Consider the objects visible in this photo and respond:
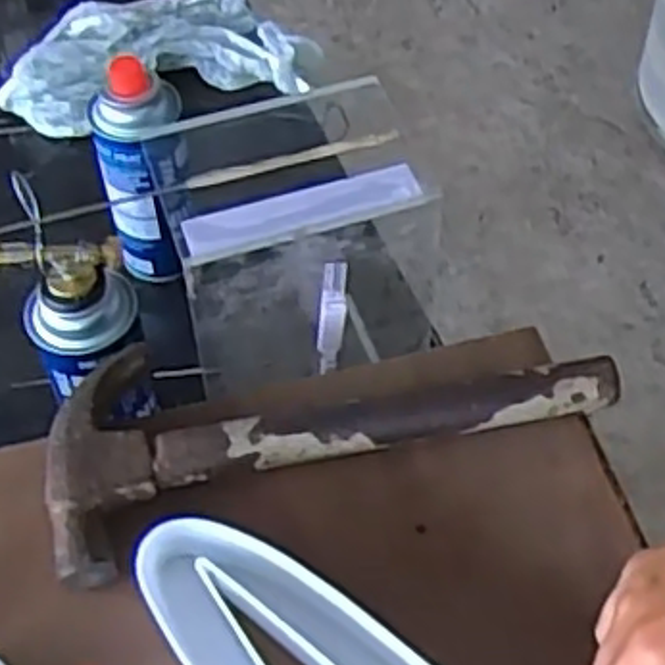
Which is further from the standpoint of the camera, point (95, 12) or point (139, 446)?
point (95, 12)

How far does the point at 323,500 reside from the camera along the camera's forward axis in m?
0.550

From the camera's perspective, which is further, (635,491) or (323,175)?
(635,491)

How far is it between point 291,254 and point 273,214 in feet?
0.084

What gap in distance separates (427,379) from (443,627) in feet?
0.426

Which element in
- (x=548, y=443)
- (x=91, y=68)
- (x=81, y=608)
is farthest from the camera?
(x=91, y=68)

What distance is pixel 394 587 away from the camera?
528mm

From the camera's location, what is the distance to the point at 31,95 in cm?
95.7

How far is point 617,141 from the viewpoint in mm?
1779

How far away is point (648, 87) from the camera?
68.77 inches

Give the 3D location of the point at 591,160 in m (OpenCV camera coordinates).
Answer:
(0.425, -0.283, 1.762)

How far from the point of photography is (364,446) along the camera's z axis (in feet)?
1.822

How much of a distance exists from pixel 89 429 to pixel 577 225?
1.250m

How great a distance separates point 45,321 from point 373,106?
0.790ft

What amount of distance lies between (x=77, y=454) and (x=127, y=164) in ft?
0.995

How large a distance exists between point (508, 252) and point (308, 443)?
1.112m

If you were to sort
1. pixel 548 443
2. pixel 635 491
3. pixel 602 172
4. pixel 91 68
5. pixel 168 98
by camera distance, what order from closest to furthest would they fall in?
pixel 548 443 → pixel 168 98 → pixel 91 68 → pixel 635 491 → pixel 602 172

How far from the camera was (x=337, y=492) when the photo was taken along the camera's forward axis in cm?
55.2

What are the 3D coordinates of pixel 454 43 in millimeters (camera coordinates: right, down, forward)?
(214, -508, 1885)

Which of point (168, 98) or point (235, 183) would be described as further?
point (168, 98)

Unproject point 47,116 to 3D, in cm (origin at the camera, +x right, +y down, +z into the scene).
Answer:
(-25.2, -19.2, 96.0)

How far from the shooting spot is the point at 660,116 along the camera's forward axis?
169.1 centimetres

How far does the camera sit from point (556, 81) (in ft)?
6.080
